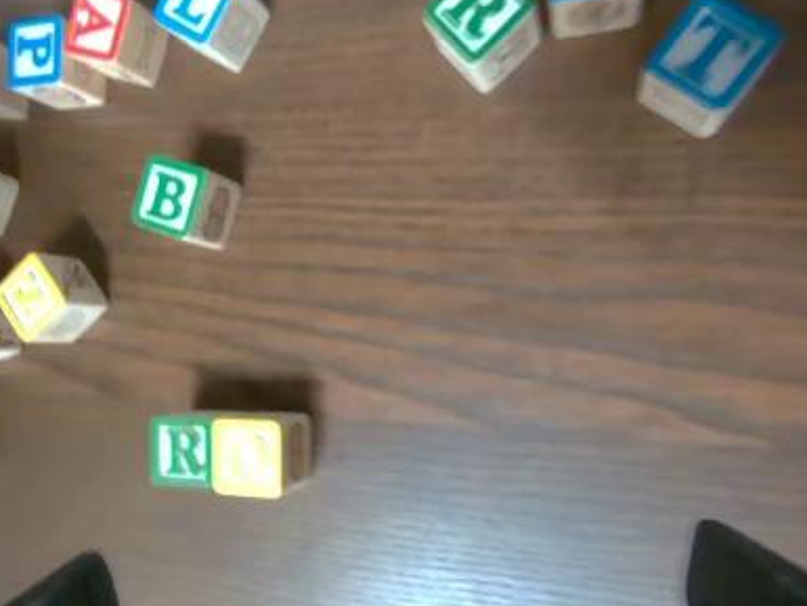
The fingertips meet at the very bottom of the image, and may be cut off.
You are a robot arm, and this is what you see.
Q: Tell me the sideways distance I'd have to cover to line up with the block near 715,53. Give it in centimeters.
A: 10.6 cm right
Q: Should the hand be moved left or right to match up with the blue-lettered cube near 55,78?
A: left
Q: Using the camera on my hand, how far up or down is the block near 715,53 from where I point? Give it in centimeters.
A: 6.7 cm up
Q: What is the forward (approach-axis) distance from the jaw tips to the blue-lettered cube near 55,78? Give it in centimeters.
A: about 24.6 cm
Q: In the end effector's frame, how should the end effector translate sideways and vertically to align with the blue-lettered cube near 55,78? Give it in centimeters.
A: 14.5 cm left; 5.5 cm up
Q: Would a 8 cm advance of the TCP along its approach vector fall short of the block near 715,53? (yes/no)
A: yes
